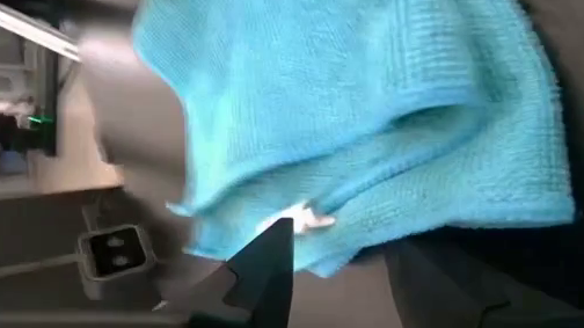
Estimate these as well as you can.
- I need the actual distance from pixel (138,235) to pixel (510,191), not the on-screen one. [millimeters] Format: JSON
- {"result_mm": 280}
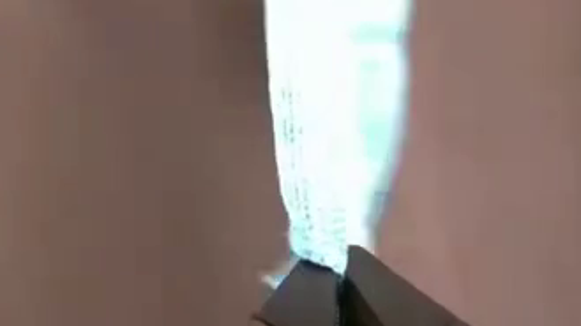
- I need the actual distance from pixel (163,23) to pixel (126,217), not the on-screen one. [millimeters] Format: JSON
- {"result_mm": 107}
